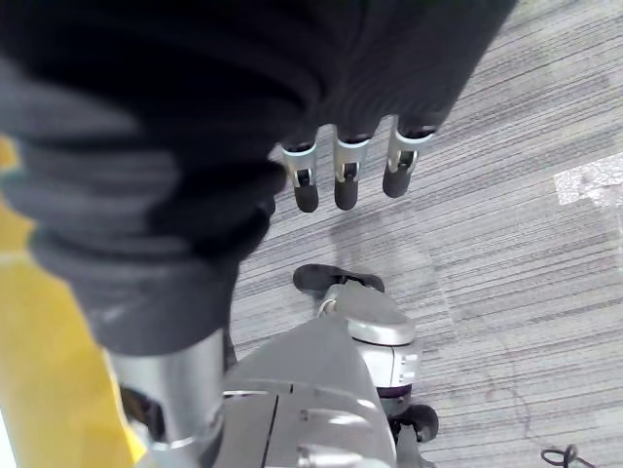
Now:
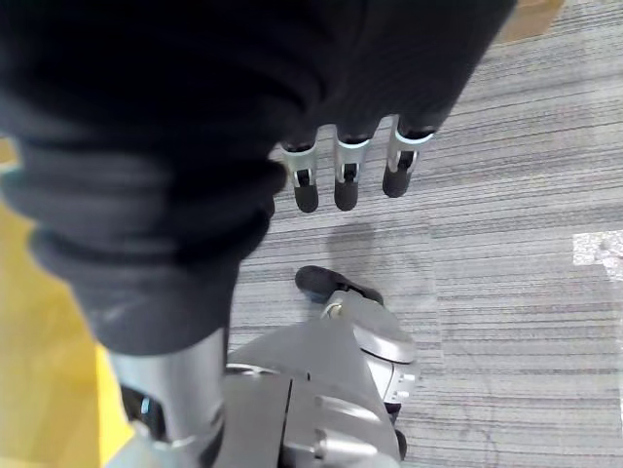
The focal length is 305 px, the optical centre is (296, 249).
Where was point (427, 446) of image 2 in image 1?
[458, 414]
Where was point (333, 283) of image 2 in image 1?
[331, 277]
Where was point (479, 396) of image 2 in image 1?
[497, 354]
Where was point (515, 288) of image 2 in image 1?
[508, 241]
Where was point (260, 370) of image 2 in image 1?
[243, 393]
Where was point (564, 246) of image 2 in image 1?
[546, 188]
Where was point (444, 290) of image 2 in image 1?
[440, 258]
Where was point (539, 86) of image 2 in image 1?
hidden
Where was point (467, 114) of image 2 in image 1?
hidden
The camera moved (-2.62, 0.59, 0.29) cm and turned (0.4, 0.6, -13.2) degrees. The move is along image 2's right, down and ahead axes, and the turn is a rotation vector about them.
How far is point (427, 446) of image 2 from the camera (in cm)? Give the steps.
In image 1: (458, 414)
Lens distortion: small
Without the rotation = (458, 414) rotated by (-0.4, -0.6, 13.2) degrees = (413, 448)
Disparity in x = 413 - 427 = -14 px
Pixels from centre = 413 - 296 = 117 px
Depth = (focal length * move right - pixels from centre * move ahead) / disparity = (305 * (-2.62) - 117 * 0.29) / (-14) = (-799.1 - 33.93) / (-14) = -833.03 / (-14) = 59.5 cm
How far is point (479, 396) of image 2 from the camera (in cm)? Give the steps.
In image 1: (497, 354)
Lens distortion: small
Without the rotation = (497, 354) rotated by (-0.4, -0.6, 13.2) degrees = (464, 398)
Disparity in x = 464 - 479 = -15 px
Pixels from centre = 464 - 296 = 168 px
Depth = (focal length * move right - pixels from centre * move ahead) / disparity = (305 * (-2.62) - 168 * 0.29) / (-15) = (-799.1 - 48.72) / (-15) = -847.82 / (-15) = 56.5 cm
